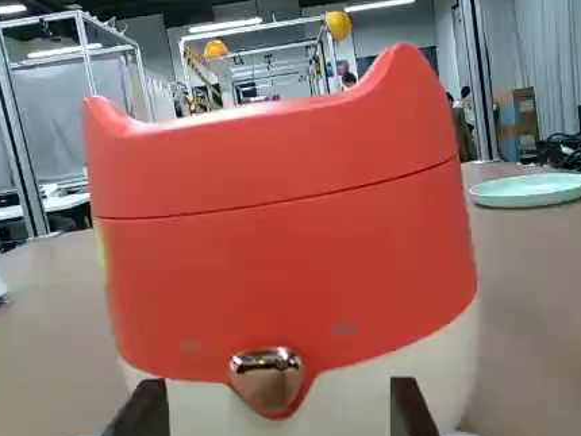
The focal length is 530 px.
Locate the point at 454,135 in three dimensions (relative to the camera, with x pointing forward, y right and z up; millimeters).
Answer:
(215, 69, 34)

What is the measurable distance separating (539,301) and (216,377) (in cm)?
32.8

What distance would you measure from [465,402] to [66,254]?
97.2cm

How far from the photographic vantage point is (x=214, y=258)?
0.186 metres

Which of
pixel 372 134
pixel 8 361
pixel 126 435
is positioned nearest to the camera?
pixel 126 435

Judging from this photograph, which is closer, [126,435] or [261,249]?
[126,435]

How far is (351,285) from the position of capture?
0.609 feet

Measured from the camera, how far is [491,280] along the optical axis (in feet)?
1.634

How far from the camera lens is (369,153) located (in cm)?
18.0

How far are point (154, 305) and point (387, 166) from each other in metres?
0.102

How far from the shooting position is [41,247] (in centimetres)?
121.8

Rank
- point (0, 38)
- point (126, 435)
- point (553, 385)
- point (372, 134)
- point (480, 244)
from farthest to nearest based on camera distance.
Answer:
point (0, 38), point (480, 244), point (553, 385), point (372, 134), point (126, 435)

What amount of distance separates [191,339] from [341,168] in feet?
0.280

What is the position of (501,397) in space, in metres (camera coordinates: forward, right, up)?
(0.302, 0.124, -0.105)

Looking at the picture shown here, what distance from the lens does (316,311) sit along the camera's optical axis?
0.185 meters

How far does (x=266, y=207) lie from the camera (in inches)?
7.02

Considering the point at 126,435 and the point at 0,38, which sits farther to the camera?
the point at 0,38

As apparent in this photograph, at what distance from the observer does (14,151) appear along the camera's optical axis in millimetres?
1375

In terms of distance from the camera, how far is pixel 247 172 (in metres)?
0.177

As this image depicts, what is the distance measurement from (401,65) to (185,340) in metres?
0.130

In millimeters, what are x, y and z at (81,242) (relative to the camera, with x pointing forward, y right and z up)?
(1183, -464, -54)

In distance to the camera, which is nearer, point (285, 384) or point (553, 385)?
point (285, 384)

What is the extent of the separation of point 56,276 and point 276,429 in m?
0.760
